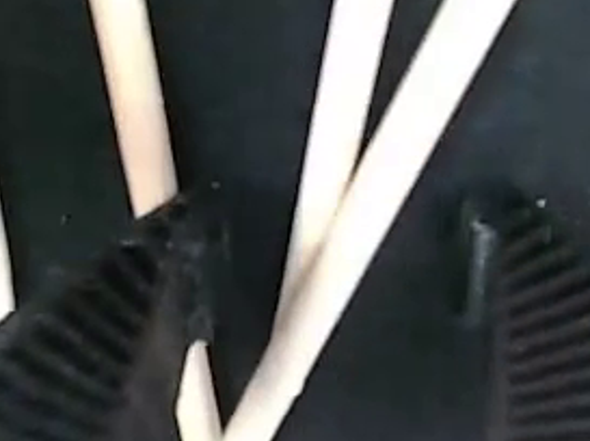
[request] What distance separates pixel <444, 176> from pixel <361, 163> (cm)?
[reply] 1.0 cm
[request] What's the z-distance of pixel <156, 420> from the camera?
[A] 10.8 cm [B] 6.4 cm [C] 18.5 cm [D] 3.7 cm
[reply] A
[request] Give me the depth of pixel <361, 163>.
[A] 12.0 cm [B] 5.9 cm
[reply] A
